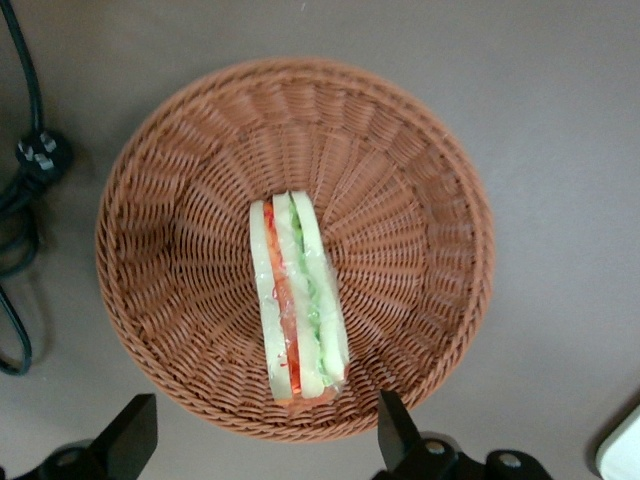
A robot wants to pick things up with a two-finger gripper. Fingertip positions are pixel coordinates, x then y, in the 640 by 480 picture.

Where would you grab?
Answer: [[244, 349], [368, 321]]

